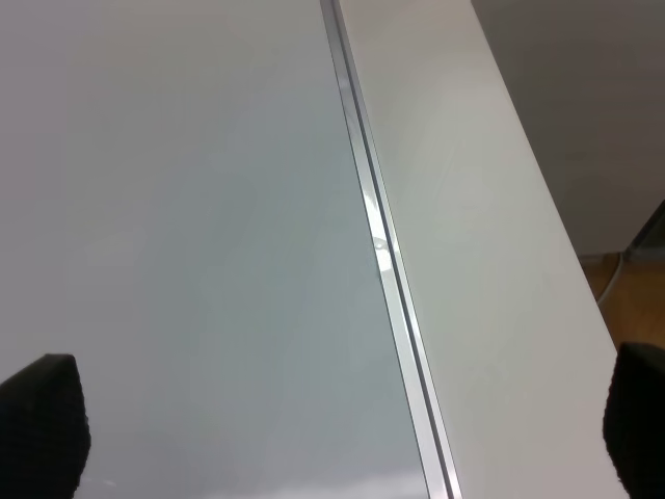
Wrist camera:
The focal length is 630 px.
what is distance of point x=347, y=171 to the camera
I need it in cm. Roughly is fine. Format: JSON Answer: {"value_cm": 49}
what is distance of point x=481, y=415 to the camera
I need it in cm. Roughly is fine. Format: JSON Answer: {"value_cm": 37}
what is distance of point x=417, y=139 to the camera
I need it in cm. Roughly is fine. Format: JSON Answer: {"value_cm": 52}
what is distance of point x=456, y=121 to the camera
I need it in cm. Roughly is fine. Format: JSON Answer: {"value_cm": 54}
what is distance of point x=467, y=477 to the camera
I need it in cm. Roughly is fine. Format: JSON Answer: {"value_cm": 35}
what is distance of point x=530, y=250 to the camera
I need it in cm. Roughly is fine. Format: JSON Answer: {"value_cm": 45}
